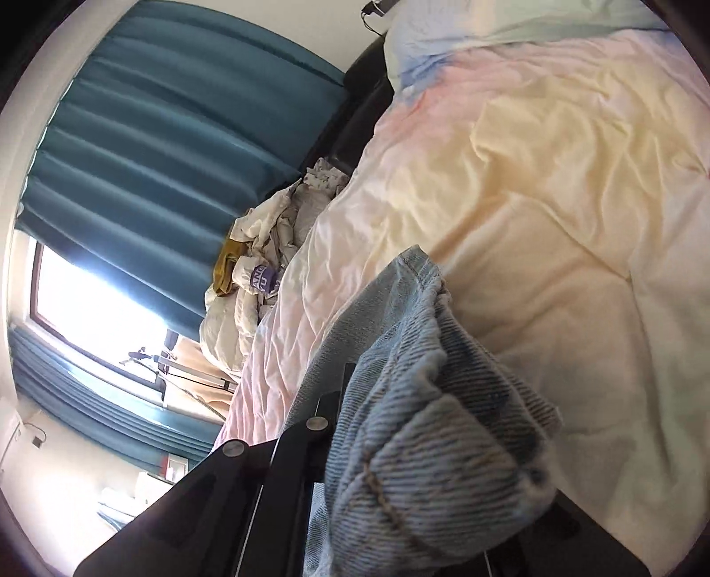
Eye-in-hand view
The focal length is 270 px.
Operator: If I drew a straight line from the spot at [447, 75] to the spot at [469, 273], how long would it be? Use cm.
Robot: Estimated: 38.8 centimetres.
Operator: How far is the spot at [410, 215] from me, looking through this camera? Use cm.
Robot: Depth: 27.0 centimetres.
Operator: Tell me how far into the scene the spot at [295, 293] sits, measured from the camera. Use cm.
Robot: Looks like 43.1 centimetres.
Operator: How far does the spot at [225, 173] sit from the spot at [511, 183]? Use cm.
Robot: I'd say 138.4 centimetres.
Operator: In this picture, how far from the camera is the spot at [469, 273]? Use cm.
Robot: Approximately 19.6 centimetres.
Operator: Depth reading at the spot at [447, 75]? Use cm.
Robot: 32.9 centimetres or so.
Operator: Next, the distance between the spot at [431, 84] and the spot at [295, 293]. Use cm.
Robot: They're about 44.5 centimetres apart.
